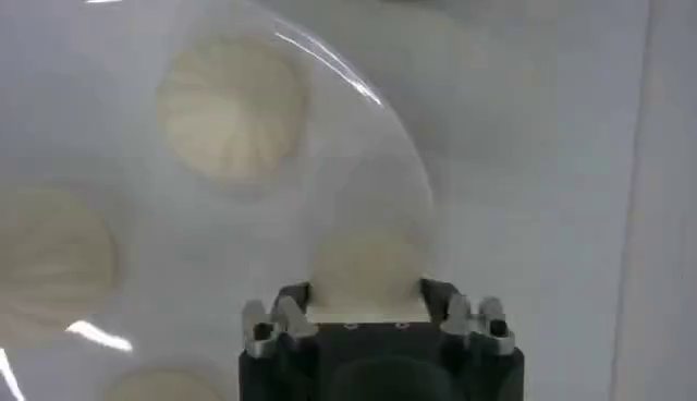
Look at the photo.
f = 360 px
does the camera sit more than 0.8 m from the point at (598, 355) No.
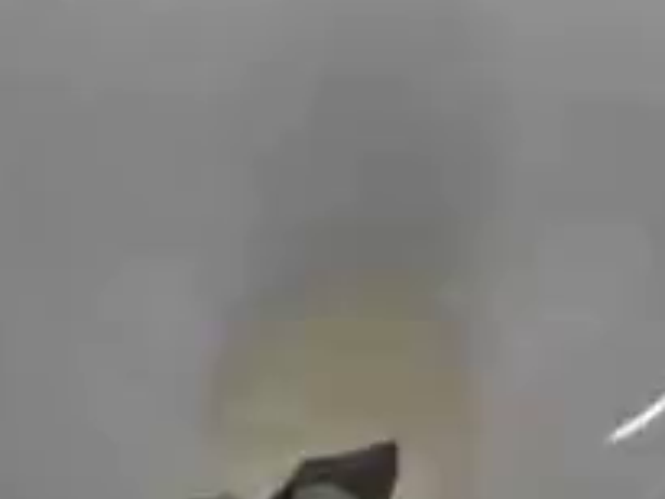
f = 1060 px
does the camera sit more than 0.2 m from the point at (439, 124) Yes.
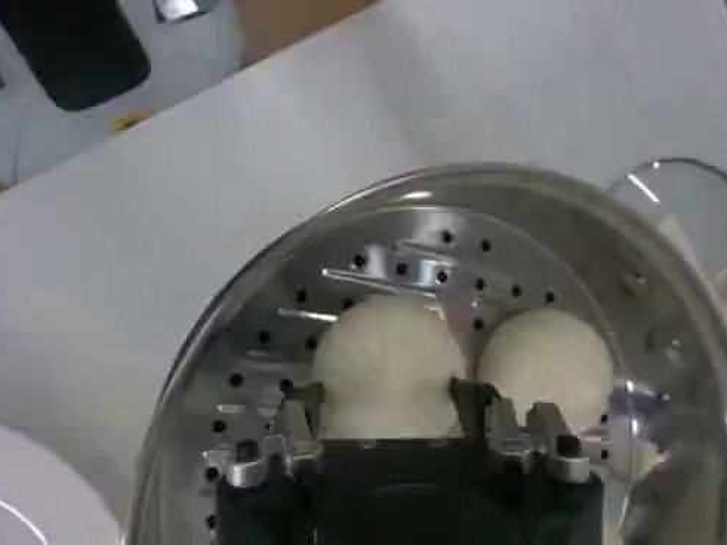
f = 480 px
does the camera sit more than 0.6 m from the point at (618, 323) No.
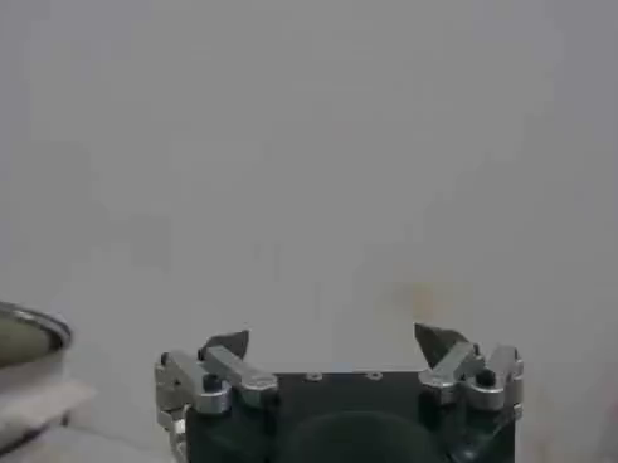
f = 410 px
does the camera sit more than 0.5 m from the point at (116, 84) Yes.
